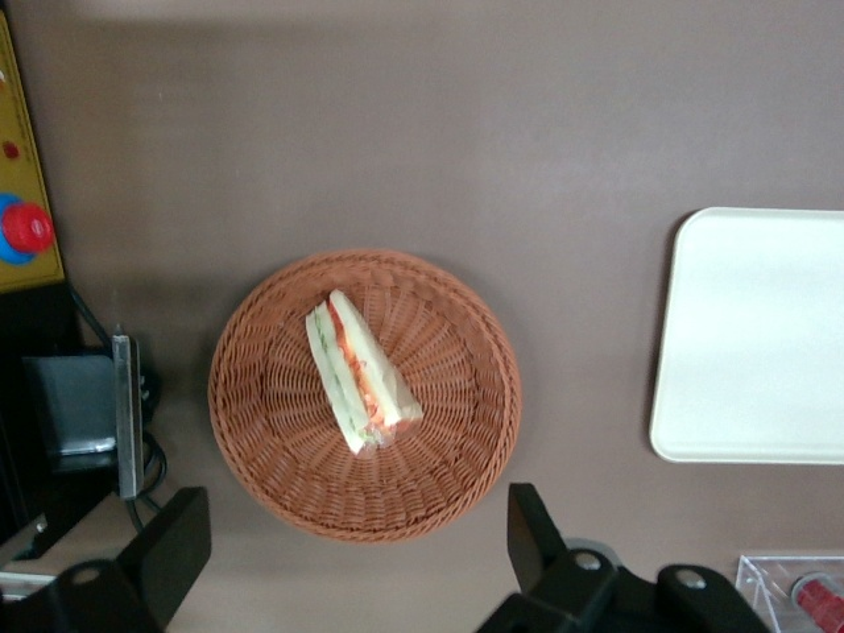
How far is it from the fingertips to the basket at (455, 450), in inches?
approx. 15.0 inches
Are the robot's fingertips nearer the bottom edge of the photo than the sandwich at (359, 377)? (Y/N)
Y
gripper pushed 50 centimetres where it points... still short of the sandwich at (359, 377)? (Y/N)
N
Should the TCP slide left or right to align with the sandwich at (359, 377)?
left
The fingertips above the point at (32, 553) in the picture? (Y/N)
Y
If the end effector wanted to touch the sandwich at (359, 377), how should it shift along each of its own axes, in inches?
left: 1.6 inches; down: 1.4 inches; forward: 10.3 inches
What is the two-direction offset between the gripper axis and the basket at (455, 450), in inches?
right: 1.8 inches; down: 5.5 inches
